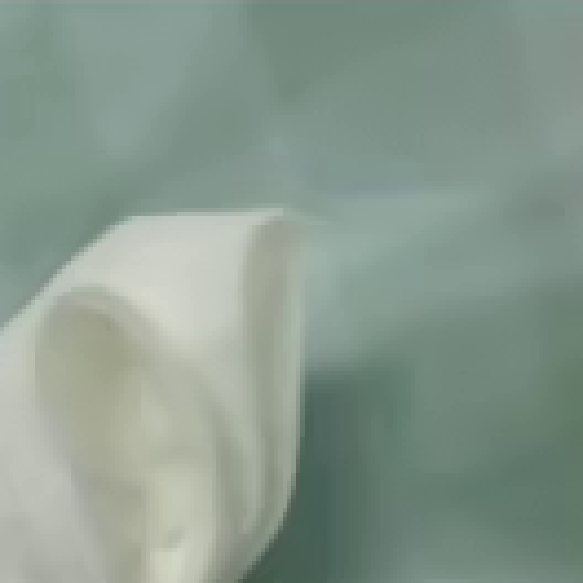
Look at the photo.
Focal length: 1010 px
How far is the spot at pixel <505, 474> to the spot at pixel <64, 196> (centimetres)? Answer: 10.8 centimetres
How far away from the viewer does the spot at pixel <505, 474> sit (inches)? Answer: 6.7 inches
